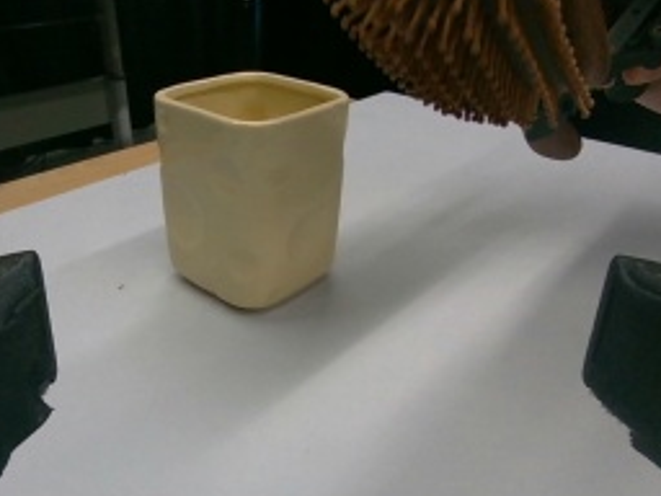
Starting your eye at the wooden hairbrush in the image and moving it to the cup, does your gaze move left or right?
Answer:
left
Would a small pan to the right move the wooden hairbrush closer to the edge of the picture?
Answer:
no
